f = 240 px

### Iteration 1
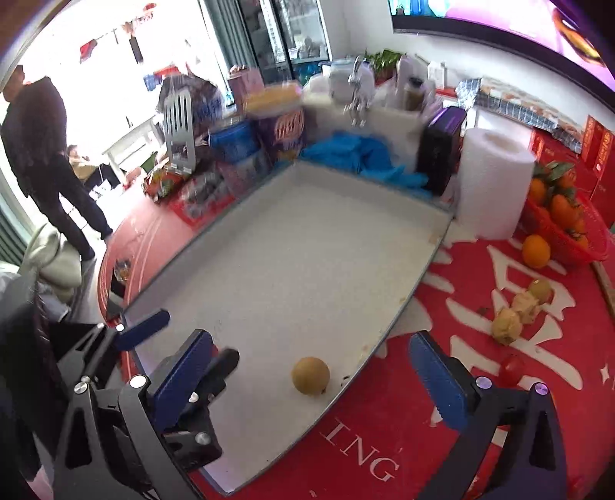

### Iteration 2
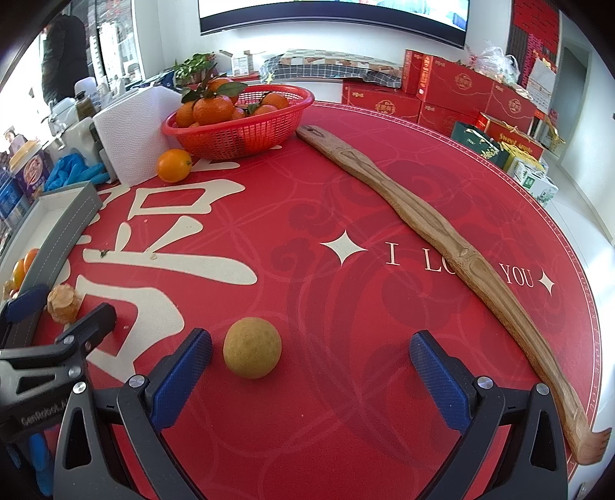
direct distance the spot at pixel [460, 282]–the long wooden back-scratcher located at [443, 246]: 2.7 centimeters.
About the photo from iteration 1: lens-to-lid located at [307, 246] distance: 23.9 centimeters.
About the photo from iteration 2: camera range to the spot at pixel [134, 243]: 15.4 centimeters.
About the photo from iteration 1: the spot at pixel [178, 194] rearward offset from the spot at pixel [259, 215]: 7.2 centimeters.
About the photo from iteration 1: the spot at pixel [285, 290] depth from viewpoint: 21.2 centimeters.
